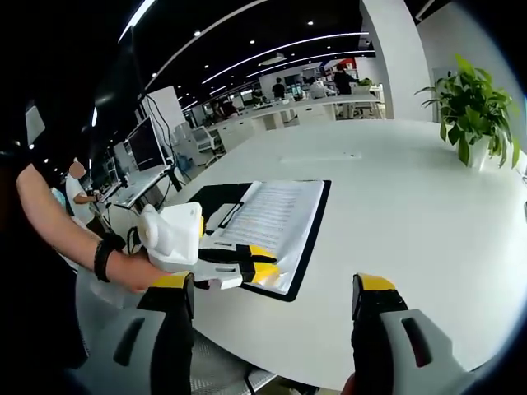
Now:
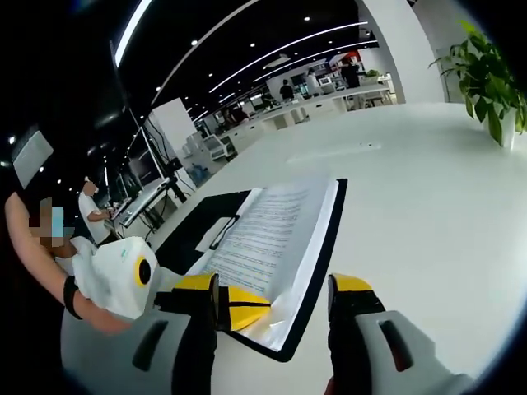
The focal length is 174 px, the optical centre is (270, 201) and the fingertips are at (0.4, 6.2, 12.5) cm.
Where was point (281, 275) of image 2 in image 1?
[283, 244]
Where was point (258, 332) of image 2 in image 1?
[271, 280]
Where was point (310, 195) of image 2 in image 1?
[303, 190]
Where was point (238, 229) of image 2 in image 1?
[244, 212]
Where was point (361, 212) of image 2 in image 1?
[342, 210]
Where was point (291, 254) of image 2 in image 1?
[289, 231]
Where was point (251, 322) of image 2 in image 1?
[265, 274]
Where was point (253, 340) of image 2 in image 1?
[265, 288]
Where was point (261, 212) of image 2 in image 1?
[263, 200]
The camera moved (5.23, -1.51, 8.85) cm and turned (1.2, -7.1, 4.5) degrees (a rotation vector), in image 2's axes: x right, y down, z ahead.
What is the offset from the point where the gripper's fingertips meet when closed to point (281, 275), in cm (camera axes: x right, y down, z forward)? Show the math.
Same point in image 1: (283, 244)
Lens distortion: small
With the camera's turn undone = (283, 244) rotated by (-1.2, 7.1, -4.5) degrees = (309, 247)
Parallax in x = 309 − 281 = 28 px
Pixels from centre = 309 − 270 = 39 px
Depth = (focal length × move right − pixels from centre × move ahead) ÷ parallax = (174 × 5.23 − 39 × 8.85) ÷ 28 = (910.02 − 345.15) ÷ 28 = 564.87 ÷ 28 = 20.2 cm
Right of the camera ≈ 1.3 cm
Down from the camera ≈ 9.1 cm
Offset = (right, down, depth) − fingertips = (1.3, 9.1, 20.2) − (0.4, 6.2, 12.5) = (0.9, 2.9, 7.7) cm
Between the fingers? no
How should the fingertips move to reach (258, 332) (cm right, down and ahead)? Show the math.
Same point in image 1: (271, 280)
Lens distortion: too large to triangulate
Depth by eye ≈ 14.5 cm
Right of the camera ≈ -1.3 cm
Down from the camera ≈ 13.7 cm
Offset = (right, down, depth) − fingertips = (-1.3, 13.7, 14.5) − (0.4, 6.2, 12.5) = (-1.7, 7.5, 2.0) cm
Between the fingers? no
